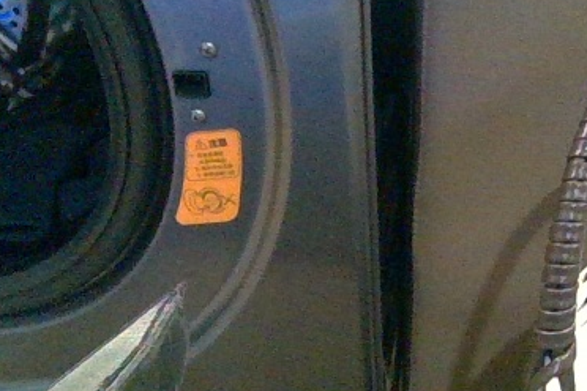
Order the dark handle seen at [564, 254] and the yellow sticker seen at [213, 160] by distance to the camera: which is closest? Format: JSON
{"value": "dark handle"}

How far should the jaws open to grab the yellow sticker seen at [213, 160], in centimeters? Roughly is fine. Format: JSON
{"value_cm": 3}

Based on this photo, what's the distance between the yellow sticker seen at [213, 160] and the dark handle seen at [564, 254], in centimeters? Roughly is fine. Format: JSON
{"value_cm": 21}

